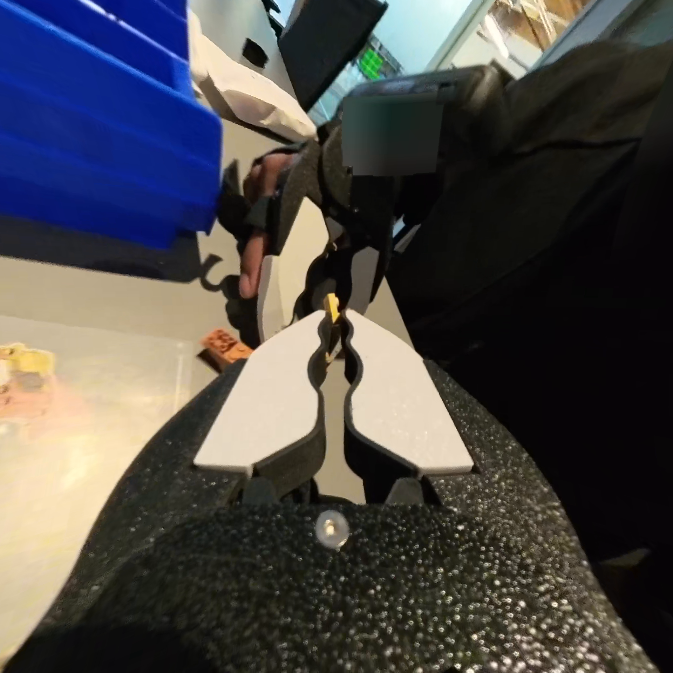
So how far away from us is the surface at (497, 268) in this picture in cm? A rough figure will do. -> 28
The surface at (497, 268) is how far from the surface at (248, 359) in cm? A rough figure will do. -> 28
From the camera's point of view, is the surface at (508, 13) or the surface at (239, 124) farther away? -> surface at (508, 13)
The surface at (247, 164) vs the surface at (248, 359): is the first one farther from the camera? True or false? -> True
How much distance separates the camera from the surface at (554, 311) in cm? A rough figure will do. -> 25
